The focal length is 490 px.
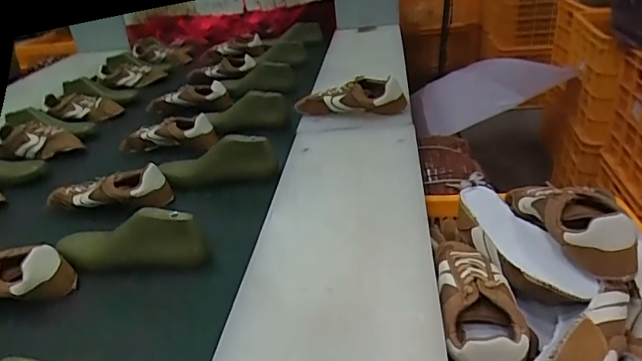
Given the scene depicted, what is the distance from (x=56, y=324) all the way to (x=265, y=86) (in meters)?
0.901

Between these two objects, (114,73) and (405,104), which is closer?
(405,104)

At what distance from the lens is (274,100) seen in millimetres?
1120

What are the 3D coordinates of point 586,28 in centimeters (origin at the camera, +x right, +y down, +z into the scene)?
(118.4, -67.8, 216.7)

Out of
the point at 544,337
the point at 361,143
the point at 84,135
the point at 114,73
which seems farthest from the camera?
the point at 114,73

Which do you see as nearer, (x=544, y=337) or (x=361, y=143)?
(x=544, y=337)

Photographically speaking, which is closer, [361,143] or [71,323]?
[71,323]

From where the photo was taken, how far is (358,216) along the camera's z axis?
78.1cm

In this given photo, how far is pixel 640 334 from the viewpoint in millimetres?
603

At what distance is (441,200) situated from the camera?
0.917 m

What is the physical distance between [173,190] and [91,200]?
144 mm

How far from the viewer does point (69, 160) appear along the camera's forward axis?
1.119 metres

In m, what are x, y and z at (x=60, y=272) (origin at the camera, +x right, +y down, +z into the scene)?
(-0.379, 0.134, 0.708)

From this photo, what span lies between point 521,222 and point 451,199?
227 millimetres

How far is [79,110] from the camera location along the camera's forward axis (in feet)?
4.460

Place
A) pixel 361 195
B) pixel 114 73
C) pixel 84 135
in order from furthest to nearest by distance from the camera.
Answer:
pixel 114 73, pixel 84 135, pixel 361 195

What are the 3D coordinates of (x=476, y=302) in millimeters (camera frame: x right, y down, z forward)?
(186, 147, 584)

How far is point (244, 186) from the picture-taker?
89.6 cm

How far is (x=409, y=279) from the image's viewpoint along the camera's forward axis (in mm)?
592

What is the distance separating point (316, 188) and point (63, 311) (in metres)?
0.426

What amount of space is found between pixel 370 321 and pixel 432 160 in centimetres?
71.3

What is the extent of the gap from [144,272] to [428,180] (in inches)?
24.42

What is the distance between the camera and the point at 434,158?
118.6 centimetres
